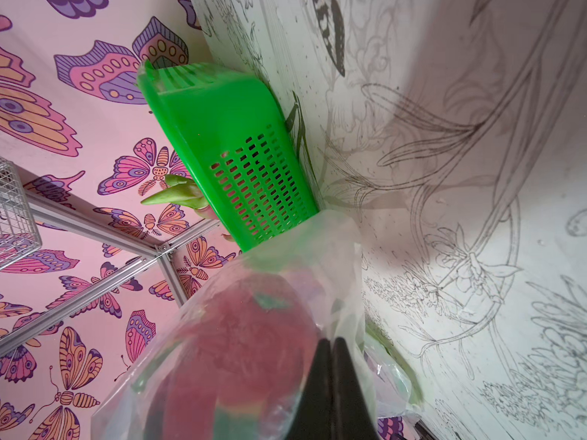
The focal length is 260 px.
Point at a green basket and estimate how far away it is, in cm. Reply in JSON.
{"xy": [217, 111], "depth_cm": 21.6}
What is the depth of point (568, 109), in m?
0.063
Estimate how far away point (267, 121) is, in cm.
24.3
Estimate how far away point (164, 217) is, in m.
0.752
